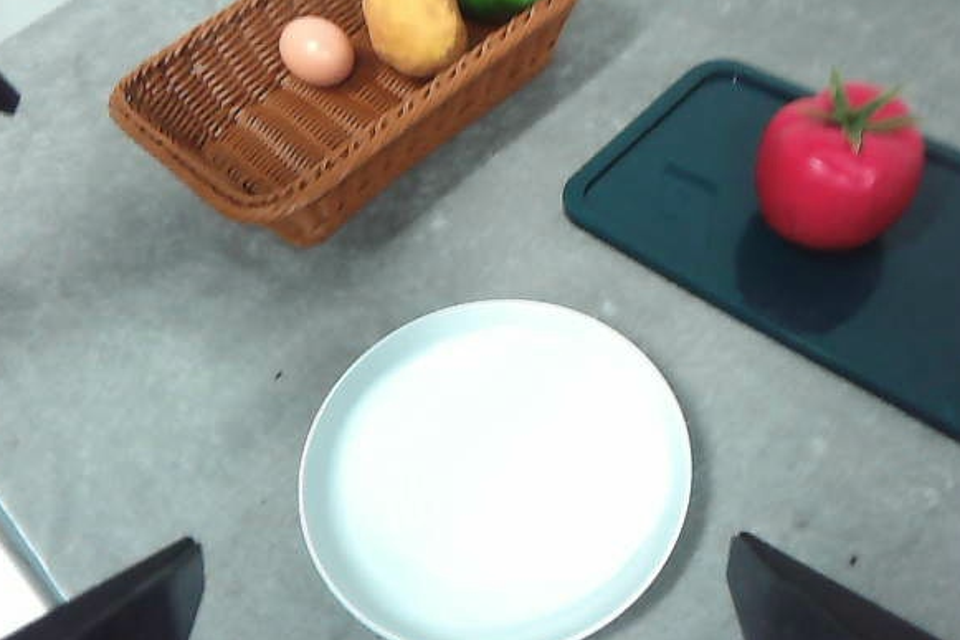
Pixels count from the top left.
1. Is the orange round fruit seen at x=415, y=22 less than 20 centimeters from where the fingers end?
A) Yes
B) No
B)
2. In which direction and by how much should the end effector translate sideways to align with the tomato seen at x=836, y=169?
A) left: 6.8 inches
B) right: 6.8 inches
B)
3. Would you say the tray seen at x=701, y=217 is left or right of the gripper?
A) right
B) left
A)
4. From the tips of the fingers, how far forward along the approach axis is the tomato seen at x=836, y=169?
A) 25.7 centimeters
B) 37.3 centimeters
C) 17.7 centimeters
A)
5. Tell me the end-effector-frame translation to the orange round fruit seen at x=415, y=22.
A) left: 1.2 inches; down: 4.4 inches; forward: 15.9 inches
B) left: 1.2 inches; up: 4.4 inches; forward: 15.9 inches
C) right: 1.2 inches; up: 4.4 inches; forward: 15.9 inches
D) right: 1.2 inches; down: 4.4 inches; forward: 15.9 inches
B)
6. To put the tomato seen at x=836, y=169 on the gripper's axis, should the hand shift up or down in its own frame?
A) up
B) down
A)
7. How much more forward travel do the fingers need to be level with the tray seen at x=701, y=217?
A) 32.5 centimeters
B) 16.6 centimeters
A)
